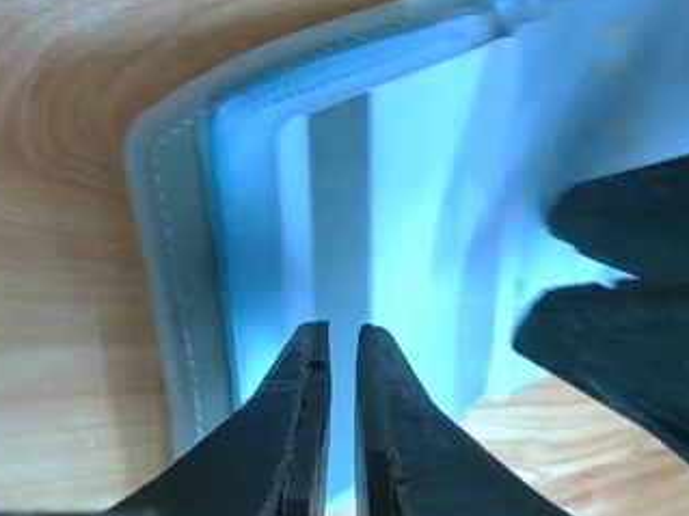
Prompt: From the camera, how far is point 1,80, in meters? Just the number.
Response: 0.126

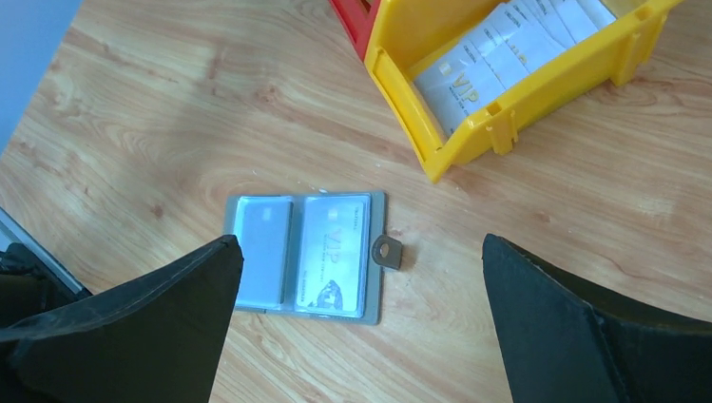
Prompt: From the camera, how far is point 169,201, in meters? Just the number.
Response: 0.429

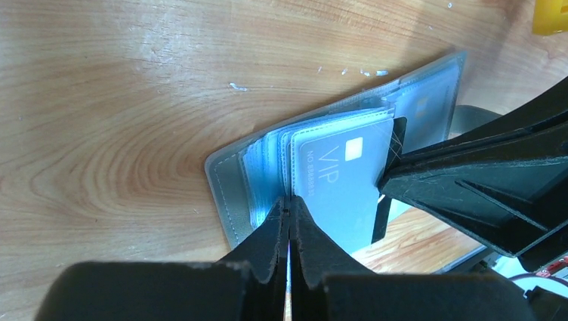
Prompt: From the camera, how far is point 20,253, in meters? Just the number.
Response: 0.099

